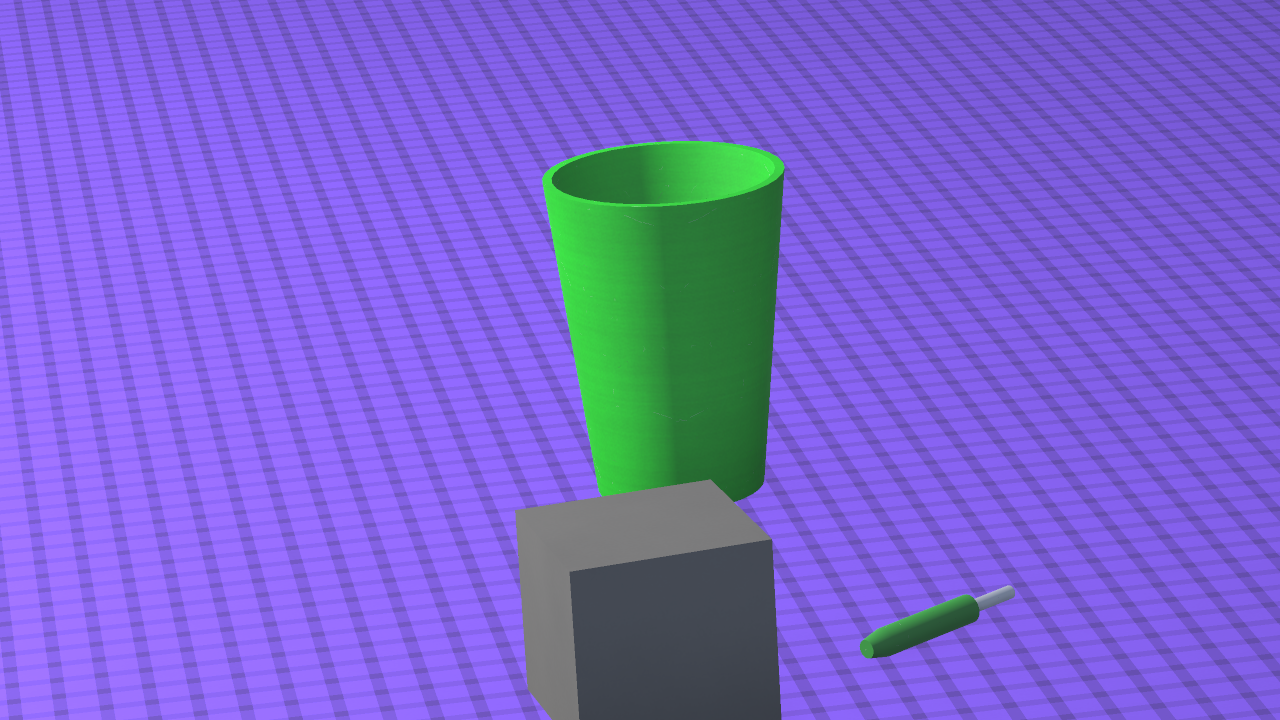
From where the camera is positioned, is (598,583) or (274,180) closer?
(598,583)

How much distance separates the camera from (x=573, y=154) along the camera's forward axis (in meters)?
1.87

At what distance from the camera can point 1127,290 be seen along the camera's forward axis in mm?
1645

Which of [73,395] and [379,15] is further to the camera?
[379,15]

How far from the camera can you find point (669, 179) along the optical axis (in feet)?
4.85

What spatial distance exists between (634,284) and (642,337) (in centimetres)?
1.8

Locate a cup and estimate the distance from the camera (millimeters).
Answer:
[671,307], 1420 millimeters

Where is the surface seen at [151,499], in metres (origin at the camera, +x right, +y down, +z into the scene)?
(-0.158, 0.045, 1.489)

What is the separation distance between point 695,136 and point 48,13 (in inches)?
16.43

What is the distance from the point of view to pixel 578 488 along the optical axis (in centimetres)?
147.5

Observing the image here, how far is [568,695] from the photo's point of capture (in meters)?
1.27

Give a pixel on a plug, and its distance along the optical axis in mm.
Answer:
(930, 623), 1326 mm

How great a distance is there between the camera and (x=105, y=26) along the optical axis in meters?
2.13

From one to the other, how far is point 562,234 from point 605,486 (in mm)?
86

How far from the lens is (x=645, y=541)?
4.152 feet

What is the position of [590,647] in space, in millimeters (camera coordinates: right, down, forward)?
(-13, 78, 1254)

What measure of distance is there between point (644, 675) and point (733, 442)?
0.20m

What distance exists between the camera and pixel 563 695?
4.175ft

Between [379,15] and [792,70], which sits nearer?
[792,70]
